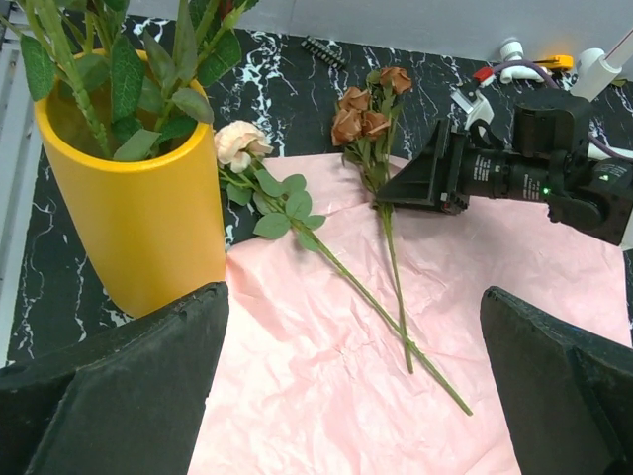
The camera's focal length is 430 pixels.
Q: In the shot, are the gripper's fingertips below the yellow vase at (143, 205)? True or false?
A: True.
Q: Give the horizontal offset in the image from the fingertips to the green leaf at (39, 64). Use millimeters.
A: Left by 149 millimeters.
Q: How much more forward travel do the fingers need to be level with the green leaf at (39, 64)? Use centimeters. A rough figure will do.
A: Around 11 centimeters.
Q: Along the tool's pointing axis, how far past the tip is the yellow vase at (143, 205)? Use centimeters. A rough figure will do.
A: Around 9 centimeters.
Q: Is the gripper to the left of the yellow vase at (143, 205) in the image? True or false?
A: False.
